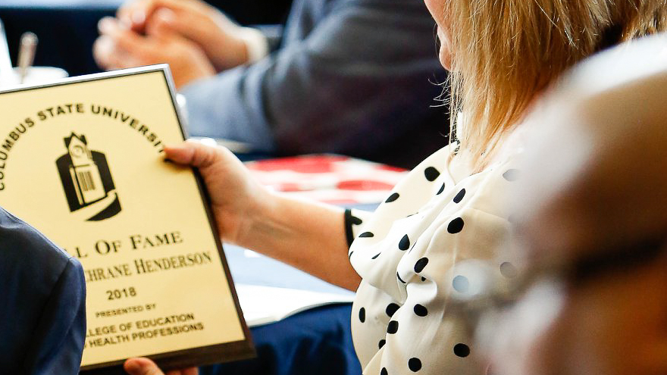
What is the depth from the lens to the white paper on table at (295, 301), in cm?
331.9
